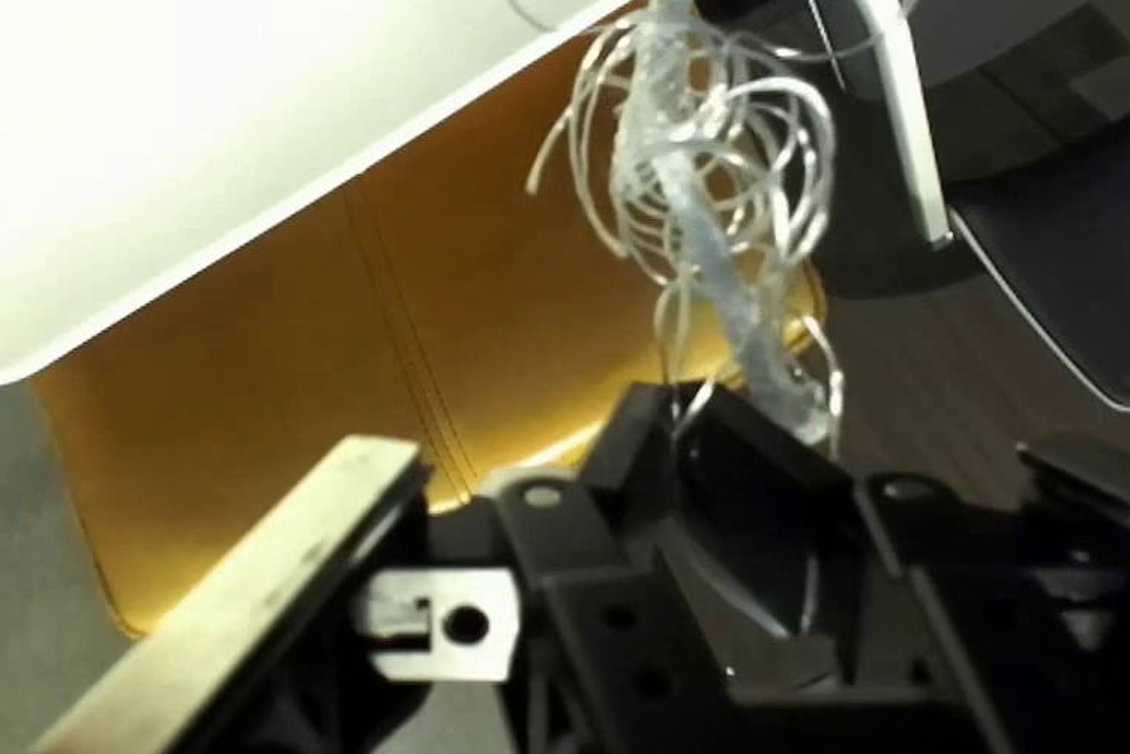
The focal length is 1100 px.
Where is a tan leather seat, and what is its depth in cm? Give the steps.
Pixel: (432, 316)
Edges: (92, 550), (592, 237)
Span in the image = sqrt((592 - 92)^2 + (550 - 237)^2) = 590 px
True span: about 27.1 cm
Distance = focal length * true span / span in the image = 1100 * 27.1 / 590 = 50.5 cm
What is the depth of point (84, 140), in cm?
54.0
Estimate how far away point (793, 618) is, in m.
0.139
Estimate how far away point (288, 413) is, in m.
0.515
